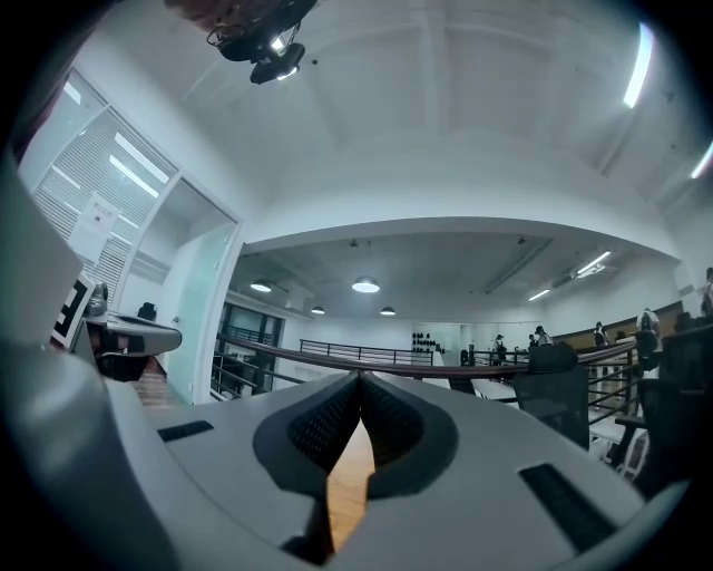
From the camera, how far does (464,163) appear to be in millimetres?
1516

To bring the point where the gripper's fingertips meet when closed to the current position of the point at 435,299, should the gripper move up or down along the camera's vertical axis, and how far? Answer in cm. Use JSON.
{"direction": "down", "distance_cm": 40.3}

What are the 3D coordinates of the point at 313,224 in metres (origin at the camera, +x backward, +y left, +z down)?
(-1.805, 0.508, -0.730)

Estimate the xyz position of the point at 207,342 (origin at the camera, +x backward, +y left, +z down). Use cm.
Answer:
(-152.6, 175.9, 62.9)

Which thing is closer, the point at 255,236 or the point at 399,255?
the point at 255,236

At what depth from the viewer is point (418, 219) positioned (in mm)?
1457

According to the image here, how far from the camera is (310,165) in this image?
2.334m

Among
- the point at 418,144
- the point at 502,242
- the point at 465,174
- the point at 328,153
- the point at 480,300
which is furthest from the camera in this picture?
the point at 480,300

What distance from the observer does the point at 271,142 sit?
201.5cm

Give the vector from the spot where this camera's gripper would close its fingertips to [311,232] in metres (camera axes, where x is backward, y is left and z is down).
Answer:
(-1.710, 0.526, -0.694)

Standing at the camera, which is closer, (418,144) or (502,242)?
(418,144)

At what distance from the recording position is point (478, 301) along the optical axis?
651.8 cm

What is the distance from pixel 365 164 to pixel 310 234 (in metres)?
1.222

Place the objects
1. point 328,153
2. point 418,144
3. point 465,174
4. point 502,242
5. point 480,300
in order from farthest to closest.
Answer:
point 480,300 → point 502,242 → point 328,153 → point 418,144 → point 465,174

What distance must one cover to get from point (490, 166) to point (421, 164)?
2.760 feet

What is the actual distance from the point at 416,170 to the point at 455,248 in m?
3.118

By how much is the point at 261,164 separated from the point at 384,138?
6.669 ft

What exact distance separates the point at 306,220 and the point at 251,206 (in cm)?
111.4

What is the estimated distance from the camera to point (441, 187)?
148.7 cm

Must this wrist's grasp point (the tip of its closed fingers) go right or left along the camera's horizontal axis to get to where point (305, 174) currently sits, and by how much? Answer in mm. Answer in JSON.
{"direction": "left", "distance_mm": 813}

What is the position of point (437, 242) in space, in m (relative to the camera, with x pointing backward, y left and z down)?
(-4.028, -2.032, -1.200)

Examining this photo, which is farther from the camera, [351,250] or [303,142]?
[351,250]

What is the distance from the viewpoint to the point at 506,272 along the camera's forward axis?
4686mm

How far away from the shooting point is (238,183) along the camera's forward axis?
1.875 m

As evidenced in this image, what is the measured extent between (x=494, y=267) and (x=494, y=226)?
14.672 feet

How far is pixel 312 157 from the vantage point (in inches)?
92.02

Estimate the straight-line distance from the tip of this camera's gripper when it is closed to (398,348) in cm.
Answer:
816.8
